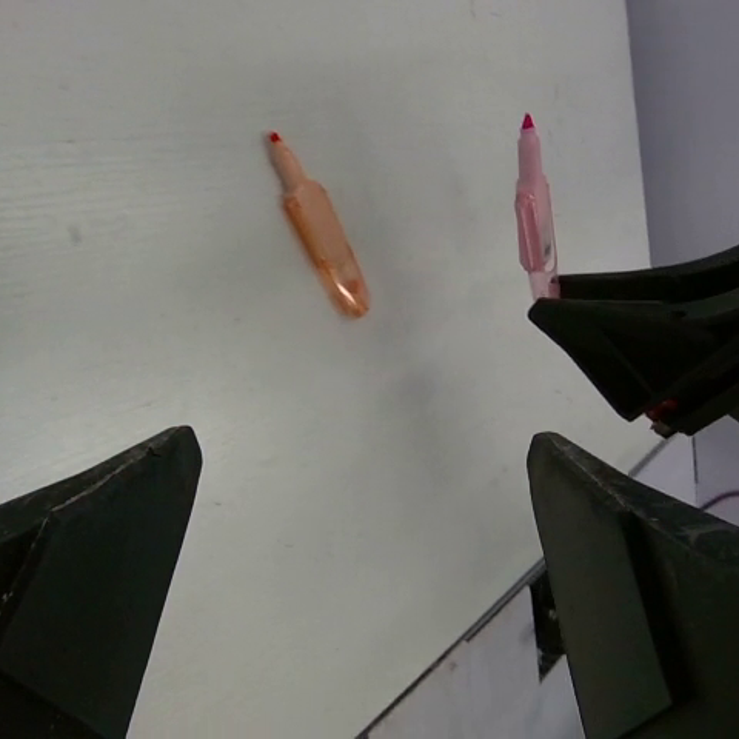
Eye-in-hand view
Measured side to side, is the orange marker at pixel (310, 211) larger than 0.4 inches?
Yes.
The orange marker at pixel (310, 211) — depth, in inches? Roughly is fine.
Approx. 14 inches.
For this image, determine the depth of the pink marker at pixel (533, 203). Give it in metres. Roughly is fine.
Approx. 0.29 metres.
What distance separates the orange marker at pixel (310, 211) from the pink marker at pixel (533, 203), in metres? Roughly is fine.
Approx. 0.13 metres.
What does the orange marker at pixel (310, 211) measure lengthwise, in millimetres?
Approx. 117 millimetres.
